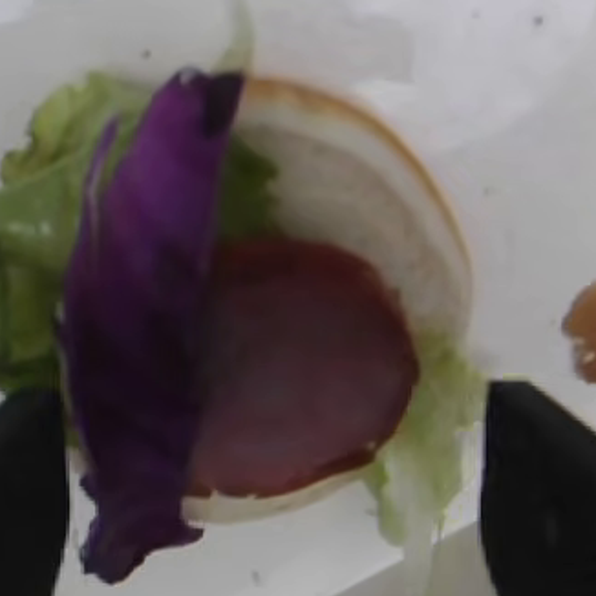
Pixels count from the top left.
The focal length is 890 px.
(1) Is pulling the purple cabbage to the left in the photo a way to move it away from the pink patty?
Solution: Yes
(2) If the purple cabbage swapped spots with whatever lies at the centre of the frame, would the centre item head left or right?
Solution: Left
